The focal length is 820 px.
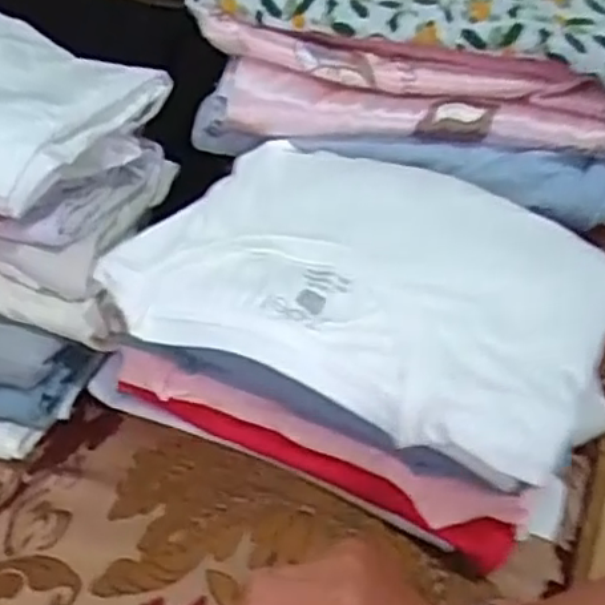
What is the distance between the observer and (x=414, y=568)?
45.9 cm

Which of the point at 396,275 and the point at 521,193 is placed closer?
the point at 396,275

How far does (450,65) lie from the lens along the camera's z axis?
559mm

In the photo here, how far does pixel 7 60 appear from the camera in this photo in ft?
1.93

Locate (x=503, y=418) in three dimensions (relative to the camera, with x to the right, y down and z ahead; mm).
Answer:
(100, 57, 405)

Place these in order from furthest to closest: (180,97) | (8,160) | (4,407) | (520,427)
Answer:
1. (180,97)
2. (4,407)
3. (8,160)
4. (520,427)

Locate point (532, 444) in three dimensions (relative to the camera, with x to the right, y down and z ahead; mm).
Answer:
(111, 69, 396)

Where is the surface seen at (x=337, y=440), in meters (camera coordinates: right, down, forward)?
(0.020, 0.079, 0.469)

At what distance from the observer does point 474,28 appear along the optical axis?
0.55 m

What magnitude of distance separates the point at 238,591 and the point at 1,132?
30.5cm

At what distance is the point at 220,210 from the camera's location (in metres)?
0.52

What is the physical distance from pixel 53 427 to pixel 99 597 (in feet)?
0.54

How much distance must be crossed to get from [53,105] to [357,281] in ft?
0.77

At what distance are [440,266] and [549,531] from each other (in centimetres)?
17.9

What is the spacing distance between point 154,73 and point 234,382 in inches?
9.89

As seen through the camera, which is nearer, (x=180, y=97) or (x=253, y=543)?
(x=253, y=543)

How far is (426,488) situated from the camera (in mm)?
446

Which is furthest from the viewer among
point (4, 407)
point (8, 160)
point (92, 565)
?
point (4, 407)

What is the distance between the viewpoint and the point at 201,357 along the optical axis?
480 mm

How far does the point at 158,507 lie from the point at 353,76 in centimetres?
32.0

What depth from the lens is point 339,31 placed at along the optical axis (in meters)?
0.57

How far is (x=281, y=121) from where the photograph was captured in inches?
23.10

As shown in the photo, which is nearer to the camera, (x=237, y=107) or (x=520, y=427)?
(x=520, y=427)
